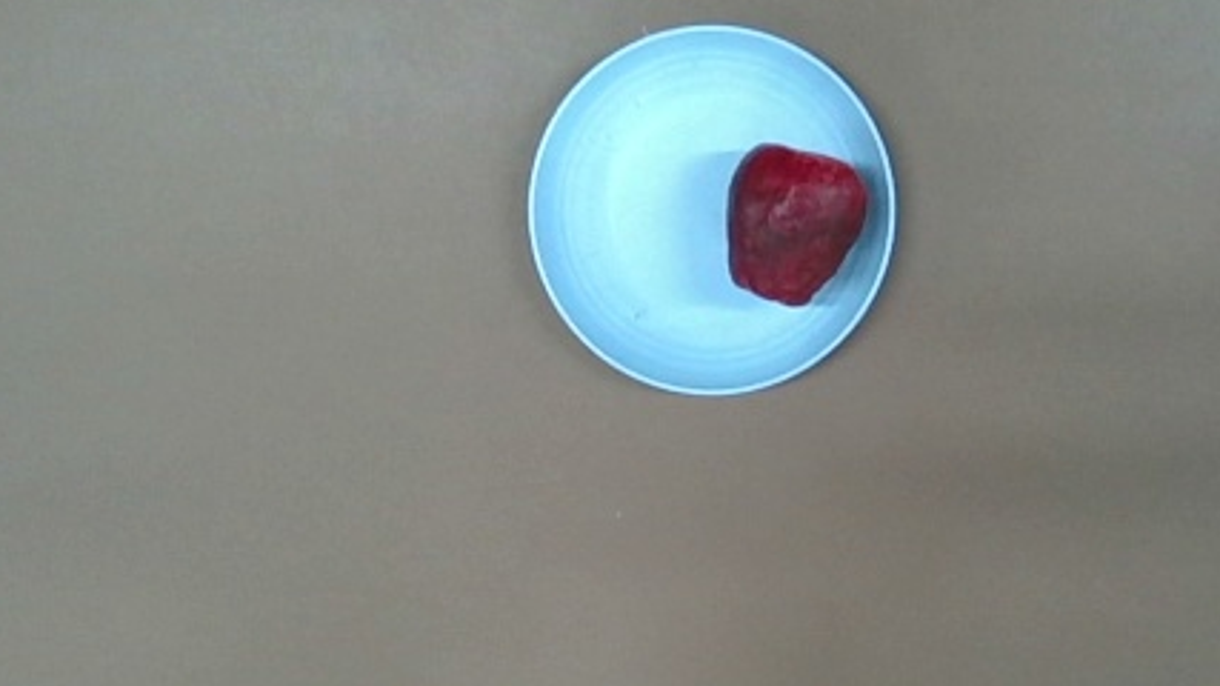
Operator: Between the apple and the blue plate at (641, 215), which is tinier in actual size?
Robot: The apple.
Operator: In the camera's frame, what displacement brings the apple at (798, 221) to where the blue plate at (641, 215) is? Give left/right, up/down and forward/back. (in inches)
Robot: Left by 3.3 inches, up by 0.4 inches, forward by 2.0 inches.
